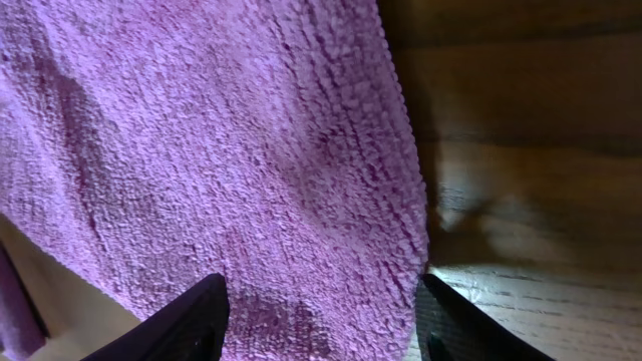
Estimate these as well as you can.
[INFO] fingertips to the pink-purple cloth seen at [208, 150] along approach axis (centimeters): 5
[INFO] the pink-purple cloth seen at [208, 150] horizontal side vs hand: left
[INFO] in-hand camera vertical offset from the gripper's centerline to the pink-purple cloth seen at [208, 150] (centimeters; use signs: + is up): 3
